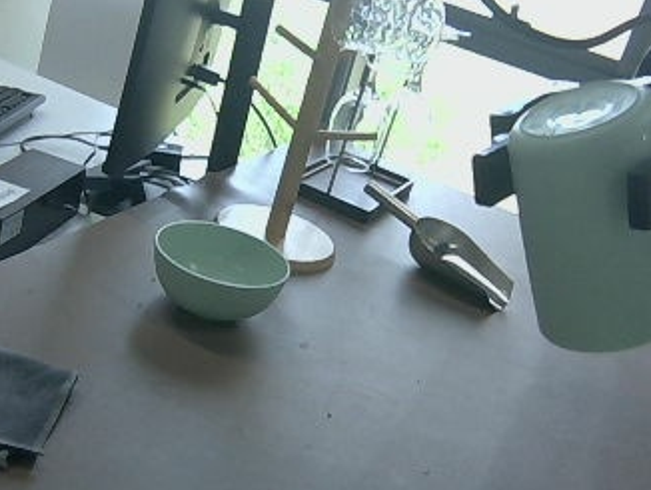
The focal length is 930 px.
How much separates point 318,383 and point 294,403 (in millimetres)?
62

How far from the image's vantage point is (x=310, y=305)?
1159mm

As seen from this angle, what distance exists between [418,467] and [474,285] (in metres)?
0.445

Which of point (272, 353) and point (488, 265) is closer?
point (272, 353)

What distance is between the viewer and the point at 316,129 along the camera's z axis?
1044mm

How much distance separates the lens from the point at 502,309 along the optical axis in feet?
4.196

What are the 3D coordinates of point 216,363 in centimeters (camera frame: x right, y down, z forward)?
(-10.9, 11.8, 92.7)

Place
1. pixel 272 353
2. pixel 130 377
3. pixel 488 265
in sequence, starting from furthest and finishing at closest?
1. pixel 488 265
2. pixel 272 353
3. pixel 130 377

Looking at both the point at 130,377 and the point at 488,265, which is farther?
the point at 488,265

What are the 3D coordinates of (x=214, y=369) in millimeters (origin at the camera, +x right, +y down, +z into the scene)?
(-110, 123, 916)

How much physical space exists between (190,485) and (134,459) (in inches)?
2.02

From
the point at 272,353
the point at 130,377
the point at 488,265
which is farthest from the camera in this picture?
the point at 488,265

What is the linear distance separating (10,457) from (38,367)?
0.130 meters

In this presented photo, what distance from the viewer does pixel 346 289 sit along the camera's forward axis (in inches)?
49.34

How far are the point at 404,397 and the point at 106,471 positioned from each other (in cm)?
37.1

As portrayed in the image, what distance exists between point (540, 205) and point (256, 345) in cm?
62.2

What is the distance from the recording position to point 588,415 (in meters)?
1.077

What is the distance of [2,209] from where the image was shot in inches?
44.57

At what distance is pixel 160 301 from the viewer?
103.3 cm

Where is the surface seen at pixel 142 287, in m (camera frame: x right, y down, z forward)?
(-0.211, 0.048, 1.067)

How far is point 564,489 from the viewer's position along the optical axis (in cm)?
89.2

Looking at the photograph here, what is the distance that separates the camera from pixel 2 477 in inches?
26.15
